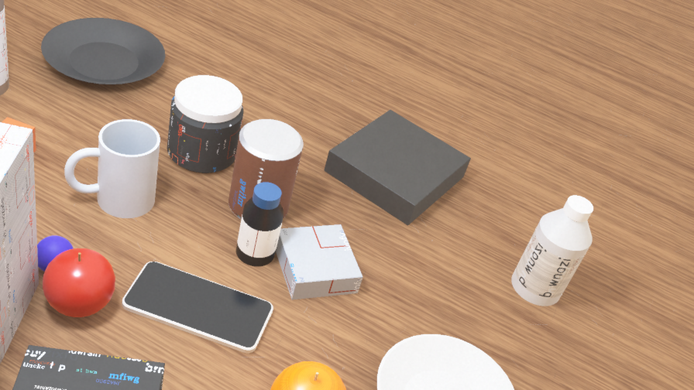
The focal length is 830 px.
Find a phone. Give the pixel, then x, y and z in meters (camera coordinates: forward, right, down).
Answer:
(198, 306), at (0.873, -0.156, 0.118)

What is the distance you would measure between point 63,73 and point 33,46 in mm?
107

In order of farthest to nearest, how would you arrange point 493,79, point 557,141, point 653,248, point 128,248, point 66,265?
point 493,79, point 557,141, point 653,248, point 128,248, point 66,265

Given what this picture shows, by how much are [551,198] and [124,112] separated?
59.4 cm

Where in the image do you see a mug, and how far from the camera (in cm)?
[121,172], 91.1 cm

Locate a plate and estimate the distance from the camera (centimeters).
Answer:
(103, 50), 118.5 centimeters

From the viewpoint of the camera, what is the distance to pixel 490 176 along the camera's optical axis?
1167mm

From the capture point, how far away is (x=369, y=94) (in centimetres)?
125.6

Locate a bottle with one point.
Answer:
[260, 226]

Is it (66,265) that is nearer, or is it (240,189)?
(66,265)

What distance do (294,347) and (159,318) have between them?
0.470ft

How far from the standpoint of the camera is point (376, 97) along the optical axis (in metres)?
1.253

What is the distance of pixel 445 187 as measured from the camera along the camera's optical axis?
1102mm

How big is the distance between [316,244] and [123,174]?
22.8 centimetres

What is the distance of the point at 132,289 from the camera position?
87.1 centimetres

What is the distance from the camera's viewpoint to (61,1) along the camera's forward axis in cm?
126.4

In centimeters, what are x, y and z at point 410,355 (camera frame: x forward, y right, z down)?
(87.7, 6.8, 17.0)

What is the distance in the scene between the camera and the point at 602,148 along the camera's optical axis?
4.207 feet

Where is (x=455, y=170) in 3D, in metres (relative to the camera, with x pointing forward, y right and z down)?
(1.099, 0.143, -0.032)

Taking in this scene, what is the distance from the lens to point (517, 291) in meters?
1.003

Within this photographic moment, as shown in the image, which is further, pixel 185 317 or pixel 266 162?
pixel 266 162
